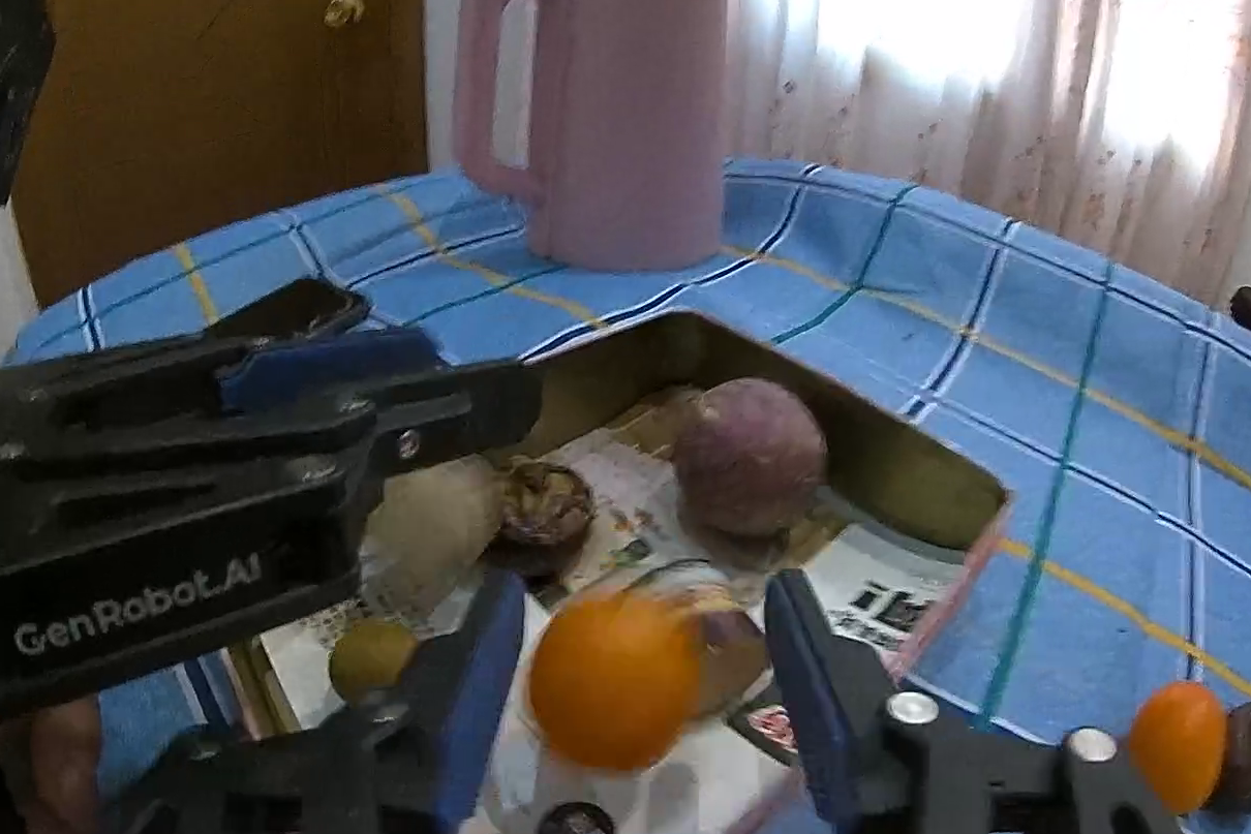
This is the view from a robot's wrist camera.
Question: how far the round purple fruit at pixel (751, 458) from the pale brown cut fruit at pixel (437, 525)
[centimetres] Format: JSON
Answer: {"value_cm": 9}

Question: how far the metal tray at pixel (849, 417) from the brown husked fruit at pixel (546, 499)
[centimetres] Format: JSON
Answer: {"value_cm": 10}

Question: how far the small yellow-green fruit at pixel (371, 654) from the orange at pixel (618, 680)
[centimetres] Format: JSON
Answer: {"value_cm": 6}

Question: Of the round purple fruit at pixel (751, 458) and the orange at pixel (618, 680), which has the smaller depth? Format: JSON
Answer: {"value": "orange"}

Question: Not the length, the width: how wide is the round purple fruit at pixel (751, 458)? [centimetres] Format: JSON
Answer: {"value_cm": 5}

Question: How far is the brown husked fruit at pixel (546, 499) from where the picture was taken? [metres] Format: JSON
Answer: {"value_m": 0.19}

